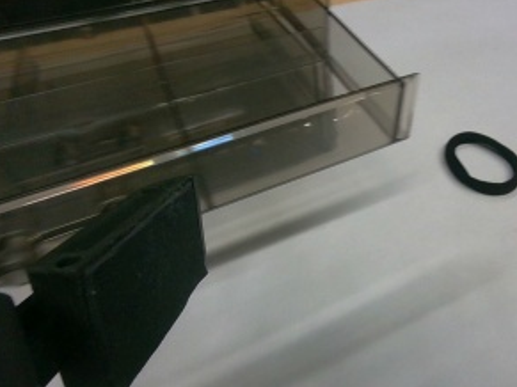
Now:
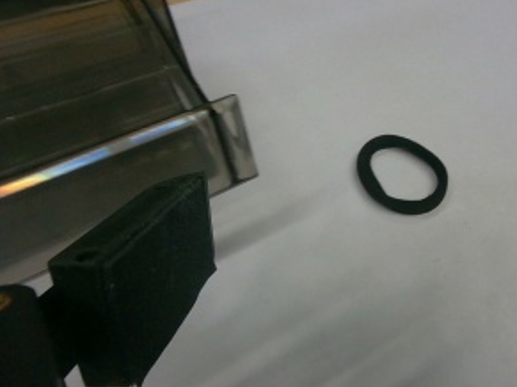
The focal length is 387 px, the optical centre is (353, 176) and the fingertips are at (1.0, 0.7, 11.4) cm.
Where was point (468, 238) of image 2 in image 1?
out of view
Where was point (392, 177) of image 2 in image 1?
[475, 164]
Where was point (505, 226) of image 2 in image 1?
out of view
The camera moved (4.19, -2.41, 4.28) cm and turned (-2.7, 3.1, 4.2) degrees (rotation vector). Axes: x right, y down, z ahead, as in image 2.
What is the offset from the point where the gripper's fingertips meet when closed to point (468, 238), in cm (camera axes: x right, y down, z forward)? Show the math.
Match in image 1: out of view, so can't triangulate
Depth ≈ 18.0 cm
Right of the camera = (x - centre x) · depth / focal length = (468 - 353) · 18.0 / 387 = 5.3 cm
Down from the camera = (y - centre y) · depth / focal length = (238 - 176) · 18.0 / 387 = 2.9 cm
Offset = (right, down, depth) - fingertips = (5.3, 2.9, 18.0) - (1.0, 0.7, 11.4) = (4.3, 2.2, 6.6) cm
Would the fingertips close on that exact spot? no
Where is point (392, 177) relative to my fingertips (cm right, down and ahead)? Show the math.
Match in image 1: (475, 164)
Lens distortion: small
Without the rotation = (475, 164) rotated by (2.7, -3.1, -4.2) degrees = (451, 138)
Shift in x = 451 - 392 = 59 px
Pixels from centre = 451 - 353 = 98 px
Depth = (focal length · move right - pixels from centre · move ahead) / shift = (387 · 4.19 - 98 · 4.28) / 59 = (1621.53 - 419.44) / 59 = 1202.09 / 59 = 20.4 cm
Right of the camera = (x - centre x) · depth / focal length = (392 - 353) · 20.4 / 387 = 2.1 cm
Down from the camera = (y - centre y) · depth / focal length = (177 - 176) · 20.4 / 387 = 0.1 cm
Offset = (right, down, depth) - fingertips = (2.1, 0.1, 20.4) - (1.0, 0.7, 11.4) = (1.1, -0.6, 9.0) cm
Would the fingertips close on that exact spot? no
